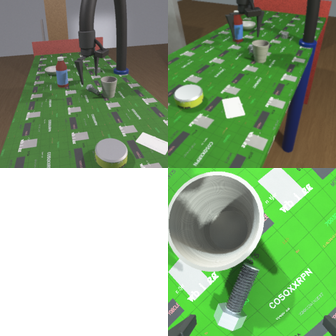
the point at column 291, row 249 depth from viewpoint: 18.8 centimetres
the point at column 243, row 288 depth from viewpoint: 16.7 centimetres
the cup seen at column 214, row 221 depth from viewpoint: 18.4 centimetres
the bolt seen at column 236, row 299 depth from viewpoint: 16.7 centimetres
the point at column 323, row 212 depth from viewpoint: 18.6 centimetres
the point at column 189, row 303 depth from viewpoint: 19.2 centimetres
